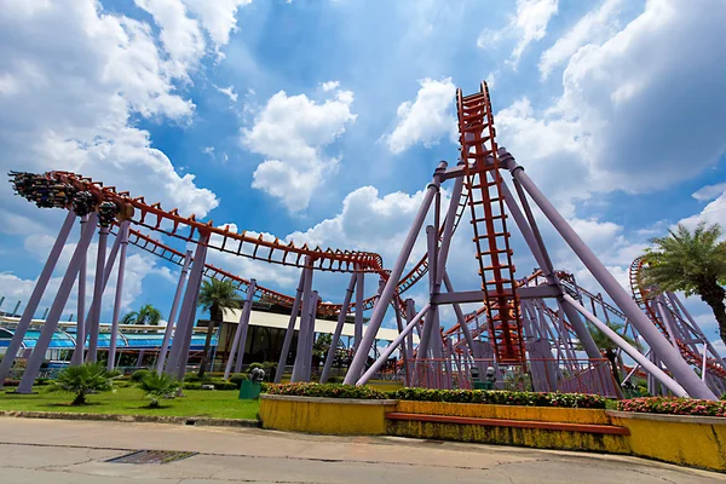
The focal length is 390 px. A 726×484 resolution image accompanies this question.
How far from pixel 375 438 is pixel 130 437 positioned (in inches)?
218

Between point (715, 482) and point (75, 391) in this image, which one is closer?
point (715, 482)

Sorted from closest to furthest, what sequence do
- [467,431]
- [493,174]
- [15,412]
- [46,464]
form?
[46,464]
[467,431]
[15,412]
[493,174]

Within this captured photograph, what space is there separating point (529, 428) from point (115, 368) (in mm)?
31661

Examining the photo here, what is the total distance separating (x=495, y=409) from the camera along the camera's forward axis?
9656mm

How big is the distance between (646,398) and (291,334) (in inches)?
943

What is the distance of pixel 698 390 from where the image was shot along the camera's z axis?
30.5 ft

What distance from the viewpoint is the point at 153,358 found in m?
56.5

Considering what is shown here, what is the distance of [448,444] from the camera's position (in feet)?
30.0

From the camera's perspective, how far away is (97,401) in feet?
50.4

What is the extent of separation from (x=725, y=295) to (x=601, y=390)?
11472mm

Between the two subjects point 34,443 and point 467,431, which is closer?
point 34,443

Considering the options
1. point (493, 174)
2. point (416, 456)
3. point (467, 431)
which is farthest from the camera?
point (493, 174)

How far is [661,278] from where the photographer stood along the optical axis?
61.7 ft

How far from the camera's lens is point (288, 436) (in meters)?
9.51

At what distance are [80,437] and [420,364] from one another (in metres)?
8.97

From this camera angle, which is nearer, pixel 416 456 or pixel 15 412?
pixel 416 456

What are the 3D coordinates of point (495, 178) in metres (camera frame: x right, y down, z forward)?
(5.67, -2.72, 16.66)

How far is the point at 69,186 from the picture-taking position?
1889 centimetres

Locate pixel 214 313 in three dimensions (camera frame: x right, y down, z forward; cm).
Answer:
(-1493, 725, 3922)

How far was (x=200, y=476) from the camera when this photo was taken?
5.33m

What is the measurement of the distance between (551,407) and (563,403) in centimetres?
31

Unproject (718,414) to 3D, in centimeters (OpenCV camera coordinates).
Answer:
(646, 314, 708)
